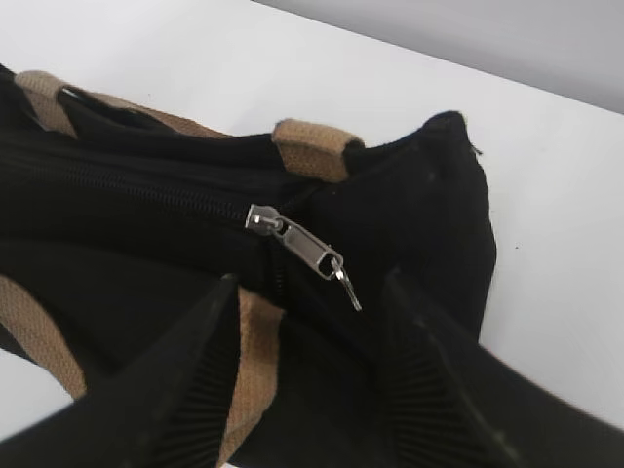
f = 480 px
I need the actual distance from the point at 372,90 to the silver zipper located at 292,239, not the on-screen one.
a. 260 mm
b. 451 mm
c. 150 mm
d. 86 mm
a.

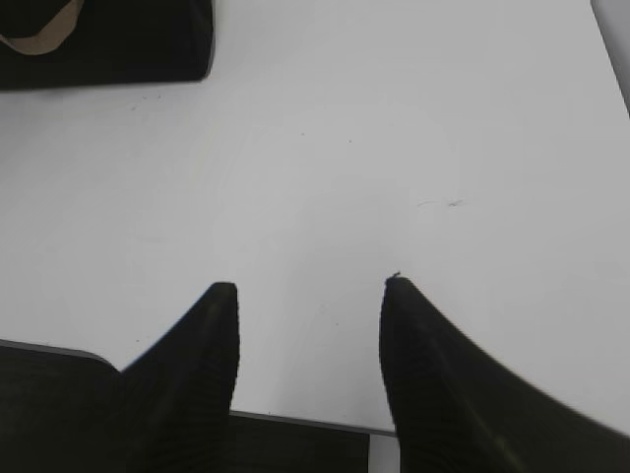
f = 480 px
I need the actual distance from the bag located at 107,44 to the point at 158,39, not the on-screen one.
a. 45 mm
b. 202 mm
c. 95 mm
a.

